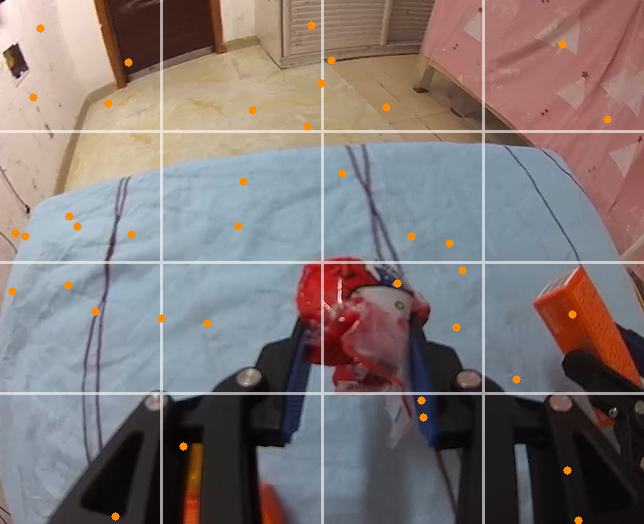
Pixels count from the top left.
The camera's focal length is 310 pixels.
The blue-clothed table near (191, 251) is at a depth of 199 millimeters.
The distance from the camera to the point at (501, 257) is 200 millimeters.
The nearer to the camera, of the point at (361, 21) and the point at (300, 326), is the point at (300, 326).
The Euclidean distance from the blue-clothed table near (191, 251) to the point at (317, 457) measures 149 millimeters.
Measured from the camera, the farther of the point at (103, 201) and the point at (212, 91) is the point at (212, 91).
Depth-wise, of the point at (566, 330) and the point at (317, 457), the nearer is the point at (566, 330).
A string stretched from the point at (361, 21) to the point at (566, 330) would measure 2231 millimeters.
